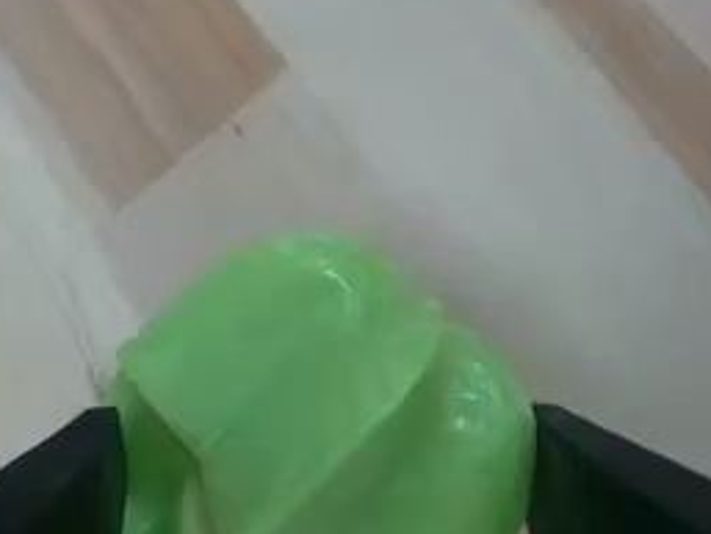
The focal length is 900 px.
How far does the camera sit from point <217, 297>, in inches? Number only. 4.5
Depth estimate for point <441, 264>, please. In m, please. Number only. 0.126
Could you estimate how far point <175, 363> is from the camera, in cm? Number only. 11.3
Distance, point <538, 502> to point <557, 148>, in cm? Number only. 4.8
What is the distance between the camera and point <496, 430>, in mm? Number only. 111
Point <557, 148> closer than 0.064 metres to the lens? no
